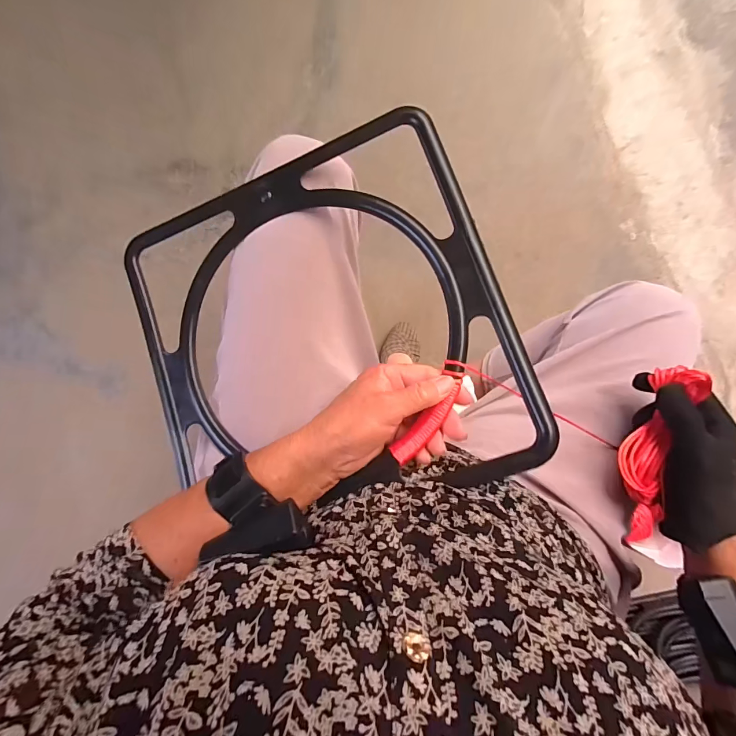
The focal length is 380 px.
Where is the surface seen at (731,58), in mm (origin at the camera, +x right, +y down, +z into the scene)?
(929, -790, 963)

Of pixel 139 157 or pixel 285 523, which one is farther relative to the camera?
pixel 139 157

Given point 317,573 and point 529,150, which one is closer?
point 317,573

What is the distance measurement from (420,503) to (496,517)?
0.187 feet

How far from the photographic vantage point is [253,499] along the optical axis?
27.6 centimetres

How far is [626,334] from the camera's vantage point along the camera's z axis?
0.435 m

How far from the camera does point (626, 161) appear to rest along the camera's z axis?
90.2 centimetres

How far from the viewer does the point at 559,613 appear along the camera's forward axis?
192mm

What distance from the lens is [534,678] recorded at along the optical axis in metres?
0.162

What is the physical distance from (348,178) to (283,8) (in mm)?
1005

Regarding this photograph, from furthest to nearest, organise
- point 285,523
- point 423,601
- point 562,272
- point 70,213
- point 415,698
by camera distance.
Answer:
point 70,213, point 562,272, point 285,523, point 423,601, point 415,698

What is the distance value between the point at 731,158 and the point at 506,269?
59.2 cm

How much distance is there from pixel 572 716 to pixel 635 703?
0.113 feet

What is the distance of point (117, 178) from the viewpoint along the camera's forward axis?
3.344ft

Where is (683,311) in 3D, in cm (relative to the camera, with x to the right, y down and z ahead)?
(35.9, -6.5, 42.9)

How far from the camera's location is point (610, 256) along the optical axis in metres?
0.850

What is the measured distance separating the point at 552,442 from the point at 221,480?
9.91 inches

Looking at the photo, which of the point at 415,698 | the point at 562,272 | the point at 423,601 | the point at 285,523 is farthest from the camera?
the point at 562,272

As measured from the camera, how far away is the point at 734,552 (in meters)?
0.297

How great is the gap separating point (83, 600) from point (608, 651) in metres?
0.309

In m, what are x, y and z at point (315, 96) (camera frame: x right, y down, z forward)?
(-0.131, -0.677, 0.941)

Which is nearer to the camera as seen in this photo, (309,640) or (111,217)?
(309,640)

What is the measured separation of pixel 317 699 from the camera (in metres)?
0.146
